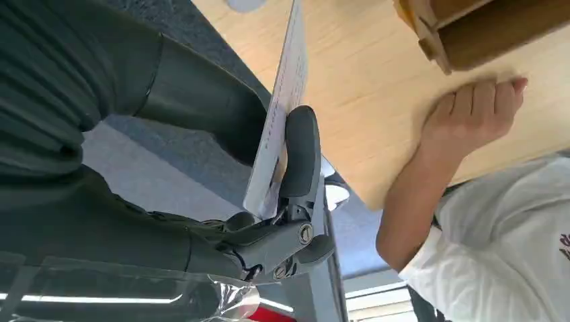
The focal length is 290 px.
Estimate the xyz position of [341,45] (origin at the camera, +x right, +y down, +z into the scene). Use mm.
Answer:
(62, -130, 321)

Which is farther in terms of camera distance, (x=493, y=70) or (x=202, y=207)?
(x=202, y=207)

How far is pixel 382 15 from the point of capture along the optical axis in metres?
0.297

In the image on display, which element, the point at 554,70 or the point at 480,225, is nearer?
the point at 554,70

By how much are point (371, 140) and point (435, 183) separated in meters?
0.116

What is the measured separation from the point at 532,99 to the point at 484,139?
10.9 cm

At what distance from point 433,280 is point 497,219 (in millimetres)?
230

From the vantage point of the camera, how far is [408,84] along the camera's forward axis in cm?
36.9

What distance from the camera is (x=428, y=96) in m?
0.387

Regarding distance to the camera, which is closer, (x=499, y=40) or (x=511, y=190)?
(x=499, y=40)

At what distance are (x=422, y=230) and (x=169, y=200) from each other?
1.990 metres

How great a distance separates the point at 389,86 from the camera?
14.56 inches

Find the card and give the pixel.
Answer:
(280,100)

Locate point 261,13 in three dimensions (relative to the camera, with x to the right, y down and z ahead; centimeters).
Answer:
(-2.4, -14.9, 28.9)

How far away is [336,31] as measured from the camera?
308 millimetres

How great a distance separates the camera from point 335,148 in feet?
1.506

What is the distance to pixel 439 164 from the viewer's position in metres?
0.419

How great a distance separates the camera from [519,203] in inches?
23.10
